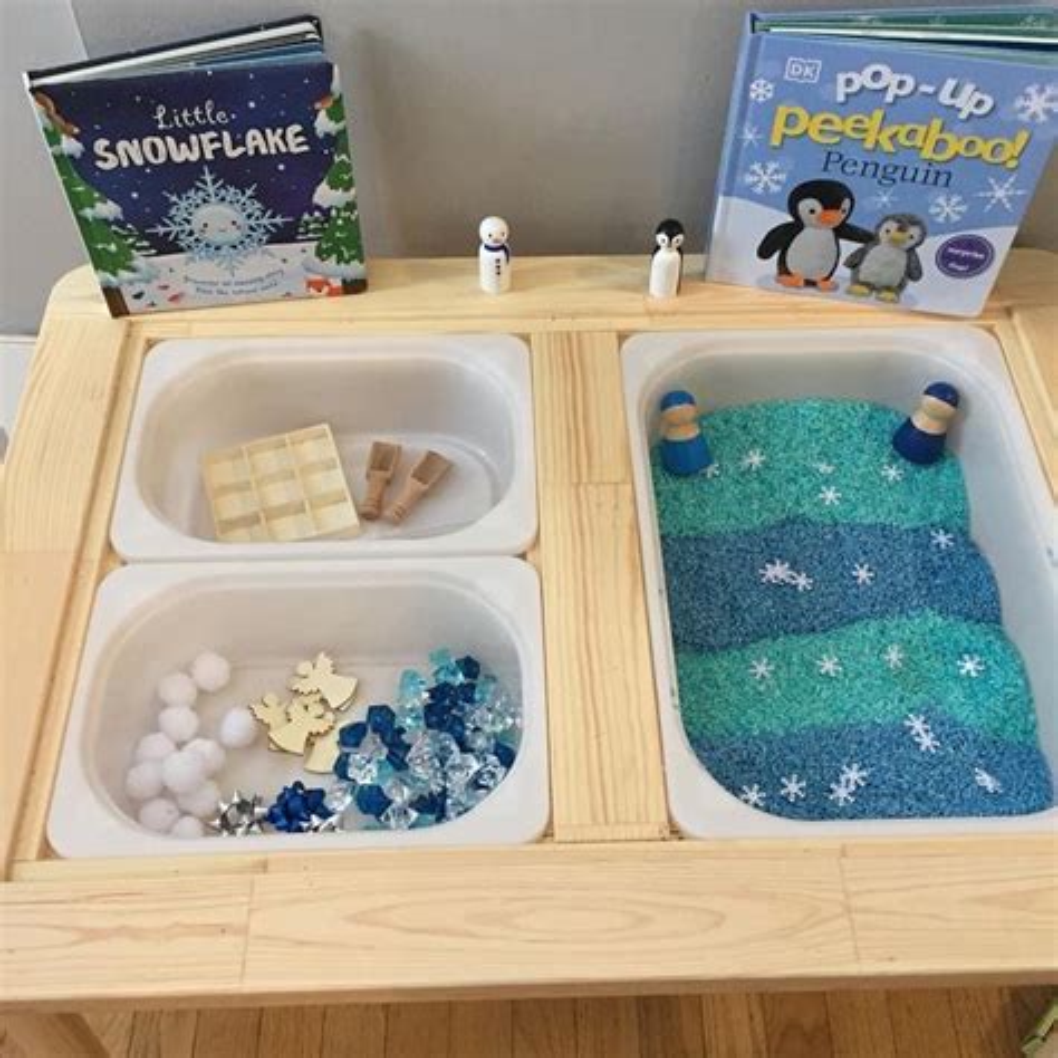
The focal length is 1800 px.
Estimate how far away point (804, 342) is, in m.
1.466
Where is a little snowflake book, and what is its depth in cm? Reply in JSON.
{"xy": [208, 168], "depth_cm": 135.7}
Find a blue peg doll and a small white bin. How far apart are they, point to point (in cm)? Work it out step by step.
Blue peg doll: pixel (681, 436), depth ≈ 146.8 cm
Small white bin: pixel (266, 657), depth ≈ 141.2 cm
Difference across the image ≈ 37.4 cm
Depth difference = 146.8 - 141.2 = 5.6 cm
Straight-line distance = sqrt(difference across the image^2 + depth difference^2) = sqrt(37.4^2 + 5.6^2) = 37.8 cm
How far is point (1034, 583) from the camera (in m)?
1.372
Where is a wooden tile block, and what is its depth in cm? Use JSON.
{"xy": [280, 489], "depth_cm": 147.1}
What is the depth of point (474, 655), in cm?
139.7
